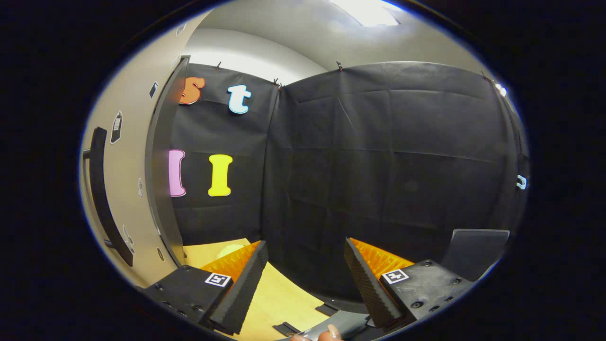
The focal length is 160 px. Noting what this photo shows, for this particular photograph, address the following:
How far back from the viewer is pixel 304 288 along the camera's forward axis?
93.5 centimetres

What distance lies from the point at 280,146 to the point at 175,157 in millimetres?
766

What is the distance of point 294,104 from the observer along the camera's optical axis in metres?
1.063

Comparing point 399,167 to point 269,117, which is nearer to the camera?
point 399,167

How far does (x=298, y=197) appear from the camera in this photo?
3.240 feet

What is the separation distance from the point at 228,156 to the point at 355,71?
1085 millimetres

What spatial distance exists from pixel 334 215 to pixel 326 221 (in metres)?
0.069

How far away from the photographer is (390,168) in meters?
0.623

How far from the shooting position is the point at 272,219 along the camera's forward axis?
1167 mm

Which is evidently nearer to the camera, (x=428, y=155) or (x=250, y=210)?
(x=428, y=155)

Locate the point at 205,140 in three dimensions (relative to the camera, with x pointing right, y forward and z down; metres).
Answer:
(-0.653, 0.831, -0.251)

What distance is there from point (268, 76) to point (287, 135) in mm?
777

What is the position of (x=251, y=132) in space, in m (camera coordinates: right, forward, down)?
(-0.409, 1.085, -0.364)

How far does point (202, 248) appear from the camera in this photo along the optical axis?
62.2cm

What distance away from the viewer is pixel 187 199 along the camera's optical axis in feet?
2.498

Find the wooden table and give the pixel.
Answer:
[279, 298]

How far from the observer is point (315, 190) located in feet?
2.954

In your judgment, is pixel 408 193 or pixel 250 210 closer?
pixel 408 193
